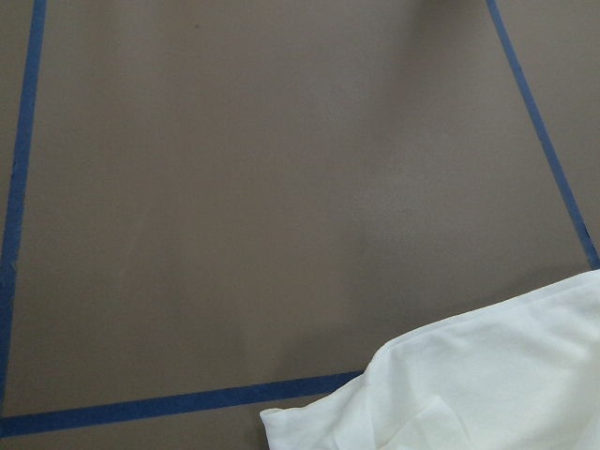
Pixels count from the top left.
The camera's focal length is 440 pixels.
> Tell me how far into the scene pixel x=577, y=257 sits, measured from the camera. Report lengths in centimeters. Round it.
approx. 32 centimeters
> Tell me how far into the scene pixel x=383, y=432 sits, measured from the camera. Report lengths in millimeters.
approx. 247 millimeters
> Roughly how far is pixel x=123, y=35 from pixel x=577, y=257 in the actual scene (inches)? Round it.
approx. 15 inches
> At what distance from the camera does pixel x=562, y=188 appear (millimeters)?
approx. 344 millimeters
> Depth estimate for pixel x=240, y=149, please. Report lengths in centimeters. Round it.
approx. 32 centimeters
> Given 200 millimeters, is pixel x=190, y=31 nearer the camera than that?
no
